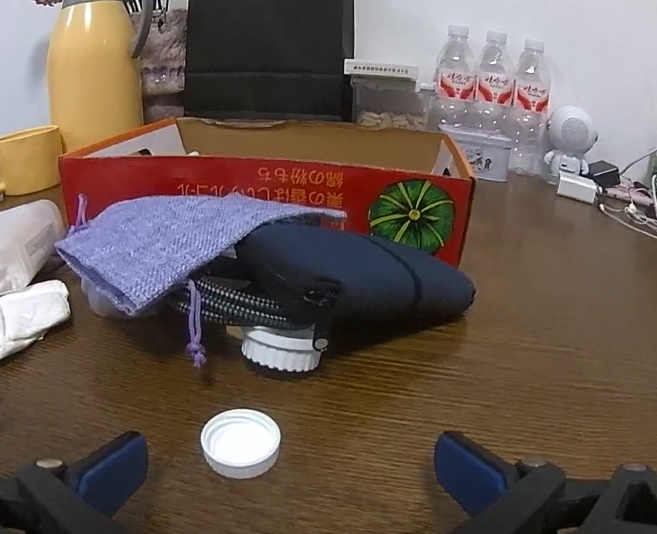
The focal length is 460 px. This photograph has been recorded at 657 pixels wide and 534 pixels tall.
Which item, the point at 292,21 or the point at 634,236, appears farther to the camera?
the point at 292,21

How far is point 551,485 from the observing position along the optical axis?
0.251ft

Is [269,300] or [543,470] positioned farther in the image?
[269,300]

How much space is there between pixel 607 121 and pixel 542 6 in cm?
22.2

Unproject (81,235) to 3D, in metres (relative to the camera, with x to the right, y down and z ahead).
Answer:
(-0.130, -0.020, 0.222)

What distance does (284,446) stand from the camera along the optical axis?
0.17m

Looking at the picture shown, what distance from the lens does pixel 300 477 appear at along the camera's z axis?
0.16m

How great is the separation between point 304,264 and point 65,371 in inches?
5.26

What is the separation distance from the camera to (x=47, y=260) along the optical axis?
0.961 ft

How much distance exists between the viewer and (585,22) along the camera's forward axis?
62.0cm

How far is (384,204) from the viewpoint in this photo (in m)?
0.32

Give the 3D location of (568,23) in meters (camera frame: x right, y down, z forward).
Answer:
(0.406, -0.418, 0.629)

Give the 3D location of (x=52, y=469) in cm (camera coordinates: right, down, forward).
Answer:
(-6.1, 4.3, 8.2)

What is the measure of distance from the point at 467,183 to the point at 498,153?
37.2 cm

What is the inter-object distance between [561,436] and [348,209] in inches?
7.92

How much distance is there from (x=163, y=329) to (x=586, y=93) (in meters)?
0.76

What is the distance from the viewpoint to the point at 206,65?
67.1cm

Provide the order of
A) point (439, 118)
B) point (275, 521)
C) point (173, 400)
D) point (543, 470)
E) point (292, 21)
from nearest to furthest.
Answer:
point (543, 470) < point (275, 521) < point (173, 400) < point (292, 21) < point (439, 118)

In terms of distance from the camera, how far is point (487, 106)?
675mm

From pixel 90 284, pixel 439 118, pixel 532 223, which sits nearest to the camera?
pixel 90 284

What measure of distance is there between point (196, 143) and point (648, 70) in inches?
29.71

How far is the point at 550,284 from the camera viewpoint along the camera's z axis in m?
0.33
